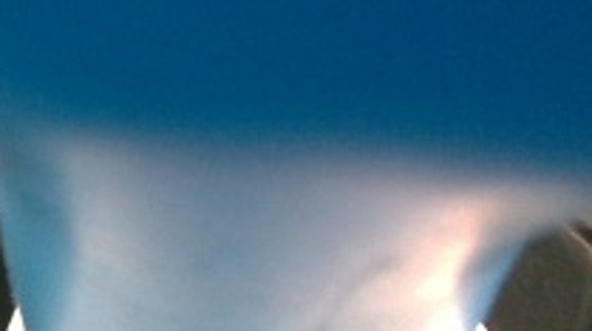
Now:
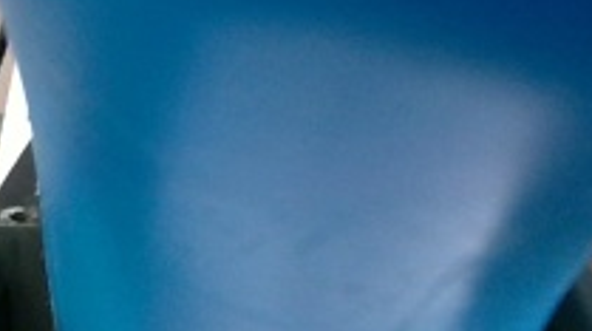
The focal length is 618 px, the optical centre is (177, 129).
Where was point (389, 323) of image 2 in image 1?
moved
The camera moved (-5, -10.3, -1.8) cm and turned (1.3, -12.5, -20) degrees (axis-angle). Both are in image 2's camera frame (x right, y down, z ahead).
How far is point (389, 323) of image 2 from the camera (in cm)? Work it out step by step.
Match in image 1: it moved, so can't triangulate
Depth by eye ≈ 6.3 cm
